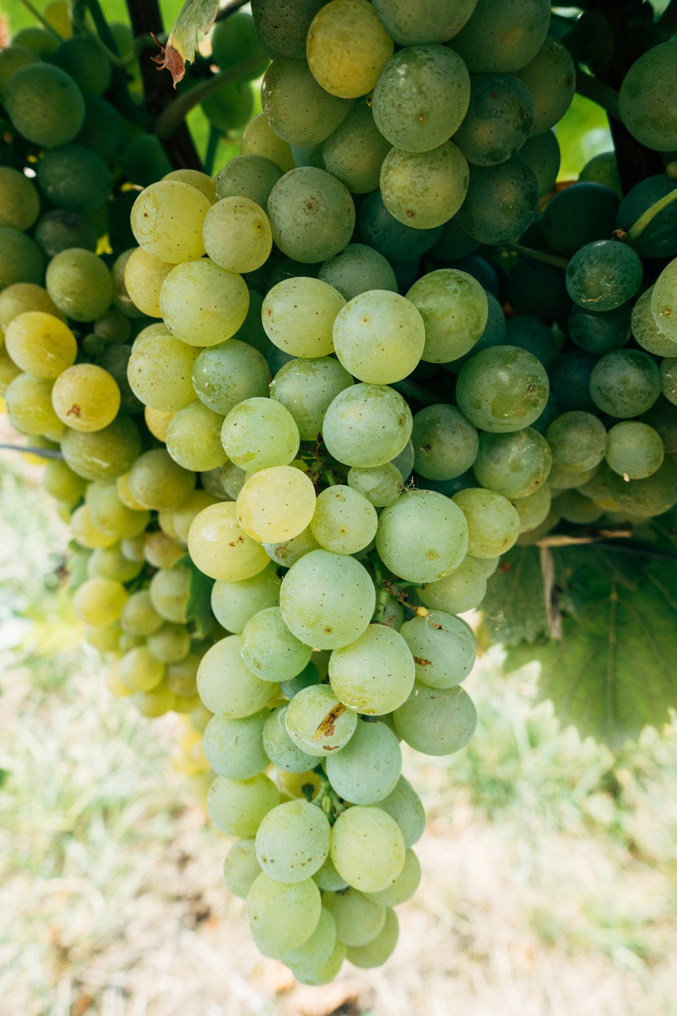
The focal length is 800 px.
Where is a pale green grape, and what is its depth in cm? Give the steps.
Location: (327, 599)
Endpoints: (323, 550), (331, 648)
Size in the image = √((331 − 323)² + (648 − 550)²) = 98 px
Actual size ≈ 1.8 cm
Depth = focal length × actual size ÷ size in the image = 800 × 1.8 ÷ 98 = 14.7 cm
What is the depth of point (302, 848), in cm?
15.8
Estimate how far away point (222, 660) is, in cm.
17.2
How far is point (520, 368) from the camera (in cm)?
16.2
